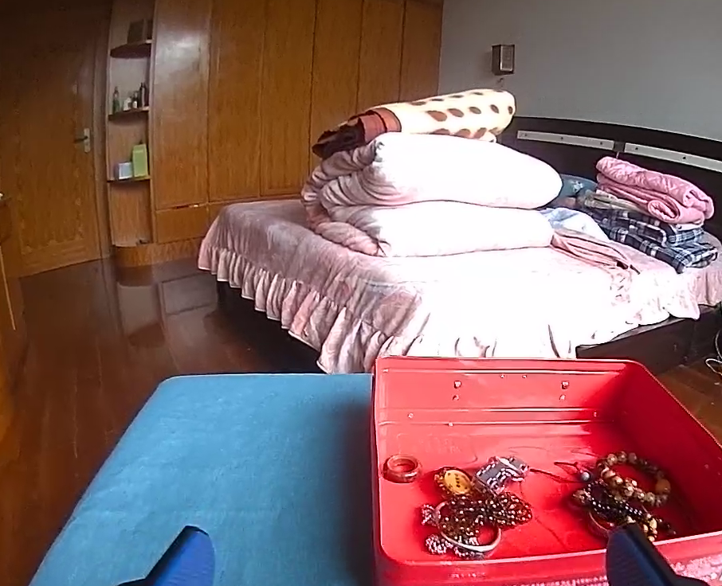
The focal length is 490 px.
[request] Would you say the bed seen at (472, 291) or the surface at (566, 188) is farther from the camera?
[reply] The surface at (566, 188), it's more distant.
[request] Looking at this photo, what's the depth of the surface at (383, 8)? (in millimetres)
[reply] Roughly 3469 millimetres from the viewpoint.
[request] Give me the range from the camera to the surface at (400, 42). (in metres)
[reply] It's roughly 3.628 metres from the lens.
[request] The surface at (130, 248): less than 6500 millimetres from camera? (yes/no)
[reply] Yes.
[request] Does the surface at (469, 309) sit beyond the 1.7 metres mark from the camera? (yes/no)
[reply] No.
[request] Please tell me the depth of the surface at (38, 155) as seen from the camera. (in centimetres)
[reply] 303.4 centimetres or so.
